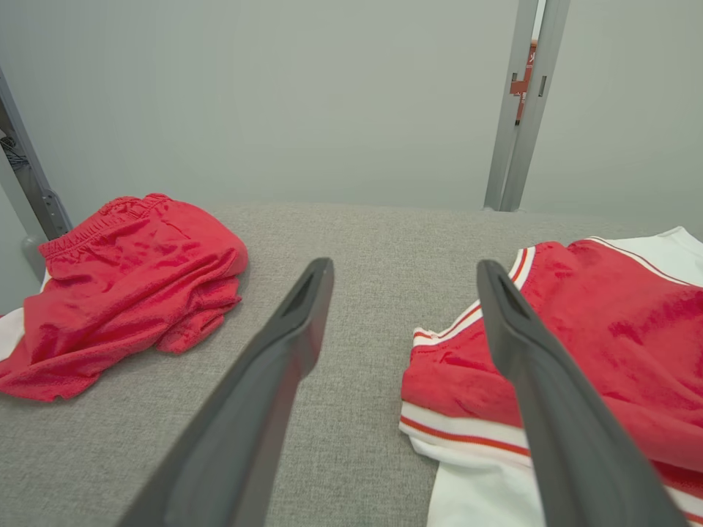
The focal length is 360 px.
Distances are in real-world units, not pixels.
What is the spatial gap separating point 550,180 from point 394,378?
2.045 ft

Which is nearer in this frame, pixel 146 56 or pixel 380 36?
pixel 380 36

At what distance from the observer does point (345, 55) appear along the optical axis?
0.601m

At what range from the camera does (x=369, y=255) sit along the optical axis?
33.2cm

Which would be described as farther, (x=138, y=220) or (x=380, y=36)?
(x=380, y=36)

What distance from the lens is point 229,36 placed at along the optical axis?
0.611 m

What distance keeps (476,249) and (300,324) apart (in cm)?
28.7

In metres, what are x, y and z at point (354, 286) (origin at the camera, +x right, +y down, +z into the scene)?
(0.002, 0.019, 0.295)

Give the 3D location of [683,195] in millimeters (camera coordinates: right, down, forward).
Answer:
(671, -137, 638)

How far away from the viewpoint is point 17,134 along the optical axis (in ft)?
2.485

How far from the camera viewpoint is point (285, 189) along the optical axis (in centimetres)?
75.6

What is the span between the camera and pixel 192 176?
30.20 inches

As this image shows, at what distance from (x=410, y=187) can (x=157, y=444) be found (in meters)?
0.616

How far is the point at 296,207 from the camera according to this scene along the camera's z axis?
44.5cm

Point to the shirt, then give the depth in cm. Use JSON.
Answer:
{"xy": [639, 344], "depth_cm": 21.8}

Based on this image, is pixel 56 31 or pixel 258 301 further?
pixel 56 31

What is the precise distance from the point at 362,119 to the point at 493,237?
404 mm

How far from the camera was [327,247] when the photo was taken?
348 millimetres
